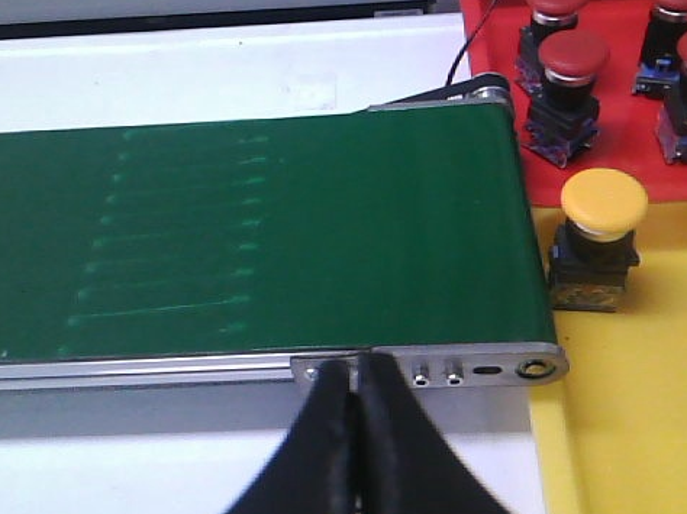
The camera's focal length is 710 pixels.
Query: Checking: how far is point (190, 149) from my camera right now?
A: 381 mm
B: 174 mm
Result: A
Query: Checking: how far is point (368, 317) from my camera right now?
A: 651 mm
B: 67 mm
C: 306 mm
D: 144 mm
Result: C
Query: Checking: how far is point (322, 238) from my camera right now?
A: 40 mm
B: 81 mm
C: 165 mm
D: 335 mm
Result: D
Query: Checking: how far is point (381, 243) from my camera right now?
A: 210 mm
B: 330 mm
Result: B
